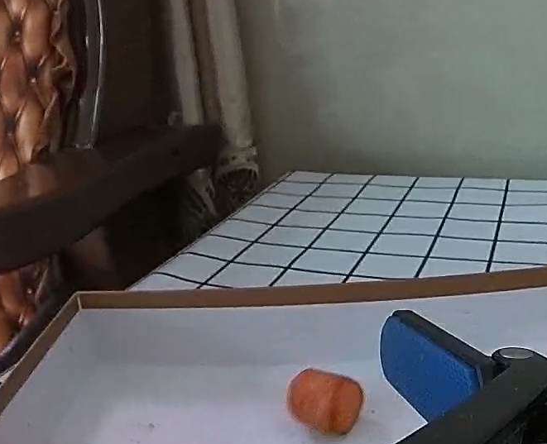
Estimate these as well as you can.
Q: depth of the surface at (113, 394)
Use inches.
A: about 12.1 inches
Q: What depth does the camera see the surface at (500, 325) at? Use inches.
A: about 12.0 inches
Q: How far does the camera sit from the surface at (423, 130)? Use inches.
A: about 25.6 inches
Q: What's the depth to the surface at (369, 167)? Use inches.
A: about 27.2 inches
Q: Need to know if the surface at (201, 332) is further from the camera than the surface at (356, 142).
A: no
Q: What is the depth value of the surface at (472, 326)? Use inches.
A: about 12.1 inches
